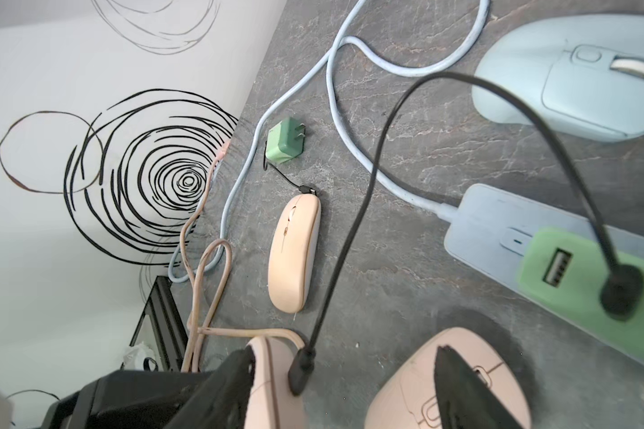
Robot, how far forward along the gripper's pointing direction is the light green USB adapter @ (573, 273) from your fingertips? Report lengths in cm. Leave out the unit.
1.6
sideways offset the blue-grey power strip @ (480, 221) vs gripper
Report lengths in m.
0.077 to the right
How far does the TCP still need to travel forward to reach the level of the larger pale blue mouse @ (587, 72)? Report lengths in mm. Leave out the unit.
98
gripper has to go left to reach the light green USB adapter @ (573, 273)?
No
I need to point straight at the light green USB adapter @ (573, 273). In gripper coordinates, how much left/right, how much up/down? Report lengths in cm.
7.6 to the right, then 2.0 up
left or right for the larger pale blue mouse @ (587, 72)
right
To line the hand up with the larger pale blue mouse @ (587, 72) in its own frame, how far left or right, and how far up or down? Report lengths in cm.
12.1 to the right, then 7.0 up
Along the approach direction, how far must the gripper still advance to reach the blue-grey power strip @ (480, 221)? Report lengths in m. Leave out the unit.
0.084
